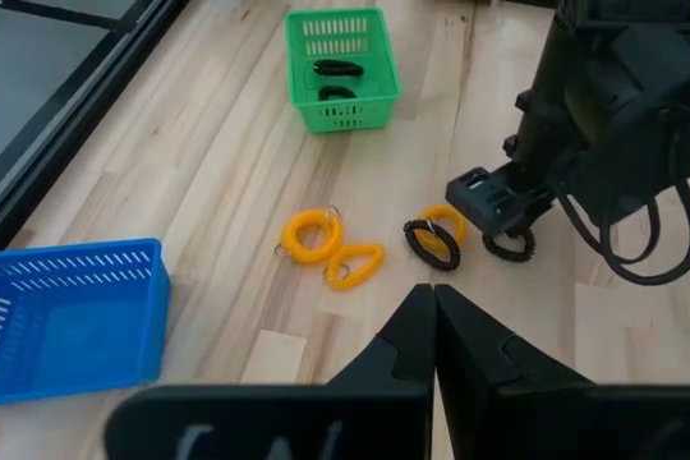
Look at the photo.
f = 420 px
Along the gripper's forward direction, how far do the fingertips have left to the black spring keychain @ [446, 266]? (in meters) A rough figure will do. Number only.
0.26
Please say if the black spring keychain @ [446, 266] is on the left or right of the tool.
right
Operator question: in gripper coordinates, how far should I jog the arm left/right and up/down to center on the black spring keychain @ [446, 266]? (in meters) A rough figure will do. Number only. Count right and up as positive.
[0.04, -0.11]
